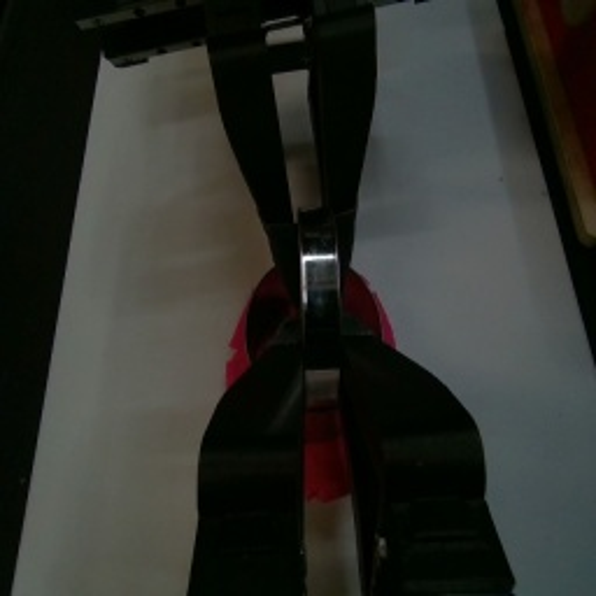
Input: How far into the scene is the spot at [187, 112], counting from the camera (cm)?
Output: 25.7
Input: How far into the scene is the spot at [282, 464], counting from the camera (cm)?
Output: 7.1
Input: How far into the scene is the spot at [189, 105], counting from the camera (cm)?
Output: 25.9
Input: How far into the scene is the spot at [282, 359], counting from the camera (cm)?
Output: 10.8
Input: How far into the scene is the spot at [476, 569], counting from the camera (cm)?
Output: 6.3
